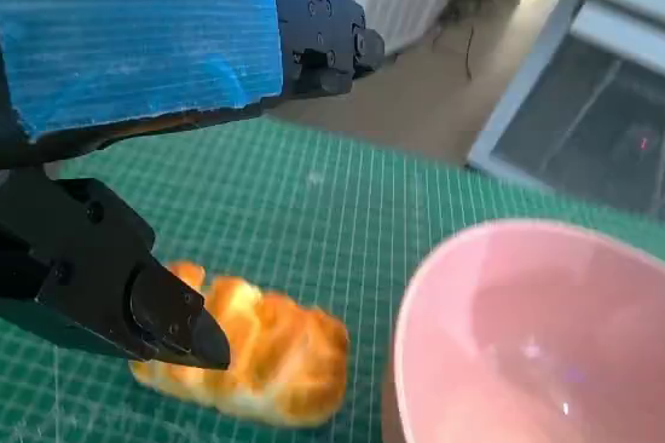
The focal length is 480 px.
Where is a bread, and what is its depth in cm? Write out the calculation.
Location: (285, 375)
Edges: (225, 413), (265, 292)
Size in pixels = √((265 − 225)² + (413 − 292)²) = 127 px
Physical size ≈ 5.5 cm
Depth = focal length × physical size ÷ size in pixels = 480 × 5.5 ÷ 127 = 20.8 cm
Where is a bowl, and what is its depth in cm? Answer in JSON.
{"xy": [533, 351], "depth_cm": 24.6}
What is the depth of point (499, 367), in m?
0.24
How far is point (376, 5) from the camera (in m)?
1.25
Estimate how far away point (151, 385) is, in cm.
20.7
